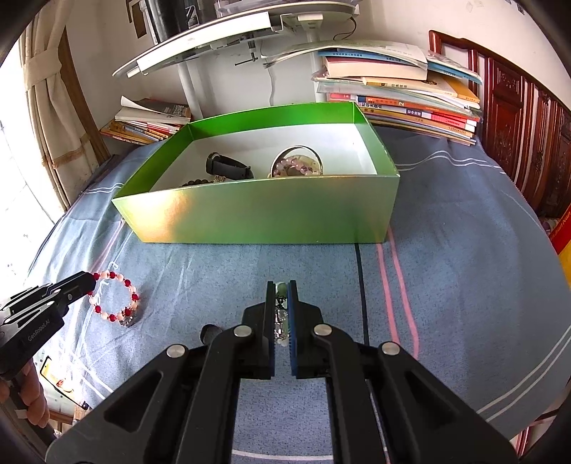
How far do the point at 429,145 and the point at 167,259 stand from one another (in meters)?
0.41

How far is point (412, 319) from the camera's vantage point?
137 mm

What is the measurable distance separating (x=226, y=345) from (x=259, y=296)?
0.11 meters

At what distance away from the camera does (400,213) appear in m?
0.21

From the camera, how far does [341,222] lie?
0.18 meters

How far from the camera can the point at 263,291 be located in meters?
0.18

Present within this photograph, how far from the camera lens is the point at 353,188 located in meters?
0.15

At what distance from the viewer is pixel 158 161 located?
262 mm

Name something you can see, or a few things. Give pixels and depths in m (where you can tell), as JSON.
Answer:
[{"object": "green box", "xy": [264, 211], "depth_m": 0.175}, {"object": "pale bead bracelet", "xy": [296, 166]}, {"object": "black watch", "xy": [228, 168], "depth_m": 0.277}]

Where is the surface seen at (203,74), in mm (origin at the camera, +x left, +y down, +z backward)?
(232, -467, -497)

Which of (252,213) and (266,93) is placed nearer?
(252,213)

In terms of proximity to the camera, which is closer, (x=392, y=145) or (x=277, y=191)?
(x=277, y=191)

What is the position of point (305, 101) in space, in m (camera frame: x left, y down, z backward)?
(-0.067, -0.371, -0.548)

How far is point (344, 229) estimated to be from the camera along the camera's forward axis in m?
0.18

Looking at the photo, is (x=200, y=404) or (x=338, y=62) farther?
(x=338, y=62)

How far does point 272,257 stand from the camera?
0.657 ft

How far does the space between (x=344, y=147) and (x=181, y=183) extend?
0.844 ft

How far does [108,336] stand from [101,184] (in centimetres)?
48.0
